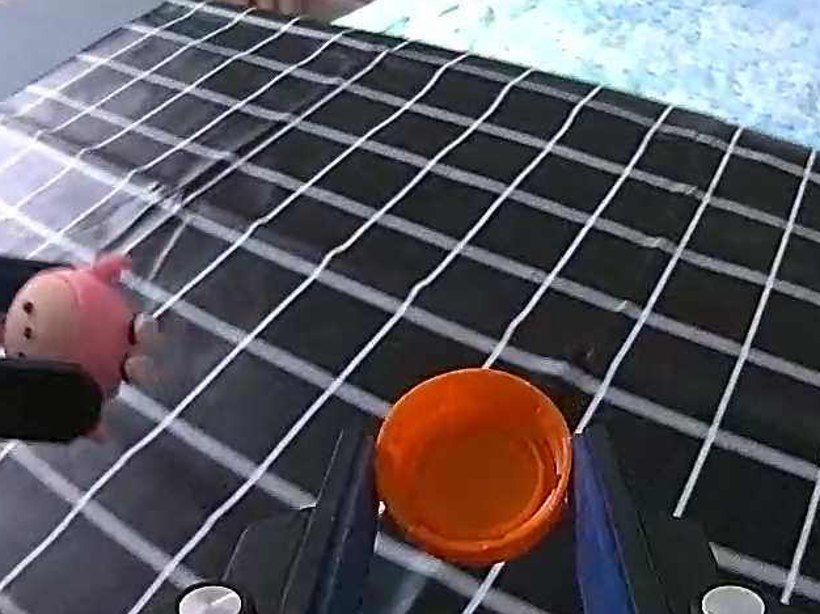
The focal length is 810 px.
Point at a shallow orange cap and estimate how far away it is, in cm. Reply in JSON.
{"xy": [473, 479], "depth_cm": 12.5}
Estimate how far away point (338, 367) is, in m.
0.332
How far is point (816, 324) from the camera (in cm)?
35.6
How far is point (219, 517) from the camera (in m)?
0.272
